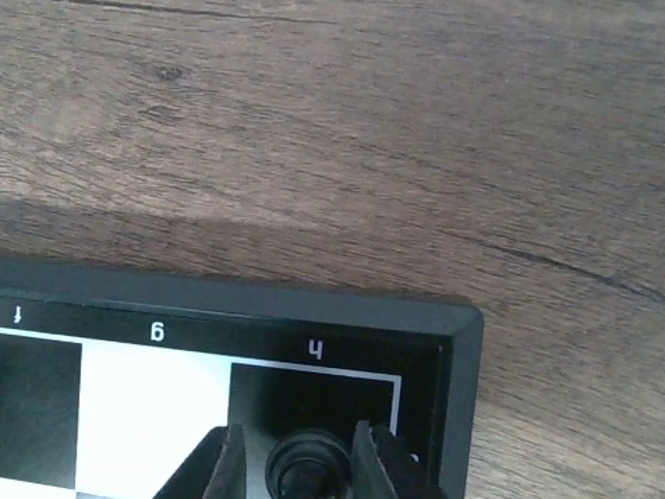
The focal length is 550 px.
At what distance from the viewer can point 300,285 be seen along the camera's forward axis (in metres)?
0.12

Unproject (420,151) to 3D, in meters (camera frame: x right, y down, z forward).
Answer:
(0.018, -0.021, 0.117)

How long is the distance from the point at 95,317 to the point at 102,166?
0.04m

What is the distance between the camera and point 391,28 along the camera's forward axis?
117 millimetres

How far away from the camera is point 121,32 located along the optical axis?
12.1 centimetres

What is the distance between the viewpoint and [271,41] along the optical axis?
0.12 meters

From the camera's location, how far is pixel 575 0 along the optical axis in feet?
0.37

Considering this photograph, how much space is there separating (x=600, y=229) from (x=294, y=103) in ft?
0.23

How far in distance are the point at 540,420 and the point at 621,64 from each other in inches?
2.93

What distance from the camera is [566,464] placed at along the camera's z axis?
0.385 feet

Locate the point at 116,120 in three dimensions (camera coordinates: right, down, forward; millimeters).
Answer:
(-50, -30, 122)

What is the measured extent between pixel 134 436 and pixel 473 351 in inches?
2.73

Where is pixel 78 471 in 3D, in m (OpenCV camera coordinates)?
(-0.053, 0.047, 0.108)

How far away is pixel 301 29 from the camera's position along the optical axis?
0.388 ft

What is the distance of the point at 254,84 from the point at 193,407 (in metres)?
0.07

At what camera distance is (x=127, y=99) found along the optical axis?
122mm

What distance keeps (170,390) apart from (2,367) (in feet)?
0.12

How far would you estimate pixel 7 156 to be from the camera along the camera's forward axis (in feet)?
0.41
